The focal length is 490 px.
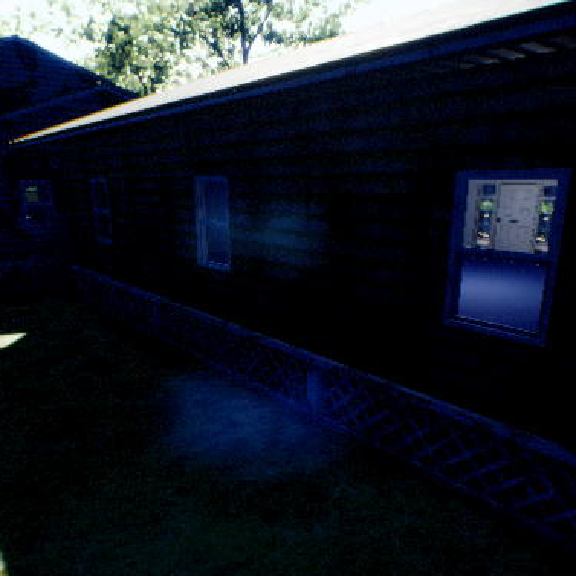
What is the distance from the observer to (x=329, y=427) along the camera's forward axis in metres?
7.10

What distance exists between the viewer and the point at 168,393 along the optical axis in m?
8.16

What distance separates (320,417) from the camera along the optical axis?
722cm

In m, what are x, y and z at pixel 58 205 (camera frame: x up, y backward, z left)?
(2.87, -16.90, 8.08)

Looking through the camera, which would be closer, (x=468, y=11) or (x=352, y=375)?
(x=468, y=11)

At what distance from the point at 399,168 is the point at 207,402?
4678mm

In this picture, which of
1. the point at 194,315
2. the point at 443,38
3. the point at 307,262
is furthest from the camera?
the point at 194,315

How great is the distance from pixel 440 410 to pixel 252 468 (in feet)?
7.86

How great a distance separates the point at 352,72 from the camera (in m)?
4.34

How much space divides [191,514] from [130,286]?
285 inches

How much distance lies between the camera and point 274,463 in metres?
6.15

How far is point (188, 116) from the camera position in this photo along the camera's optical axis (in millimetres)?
8060

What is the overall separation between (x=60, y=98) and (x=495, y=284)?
14.4m

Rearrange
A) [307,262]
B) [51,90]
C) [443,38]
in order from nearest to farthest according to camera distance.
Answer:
[443,38] < [307,262] < [51,90]

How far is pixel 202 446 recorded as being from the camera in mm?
6512

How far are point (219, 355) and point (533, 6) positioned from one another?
23.5 ft

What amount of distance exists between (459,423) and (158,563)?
4.72m

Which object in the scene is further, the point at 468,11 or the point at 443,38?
the point at 468,11

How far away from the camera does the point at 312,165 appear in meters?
6.53

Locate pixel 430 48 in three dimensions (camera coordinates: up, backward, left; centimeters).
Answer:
(175, -378, -103)

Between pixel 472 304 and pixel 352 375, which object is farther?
pixel 472 304

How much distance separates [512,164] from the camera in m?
4.67

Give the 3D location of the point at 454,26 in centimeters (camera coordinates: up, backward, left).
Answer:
(188, -375, -120)
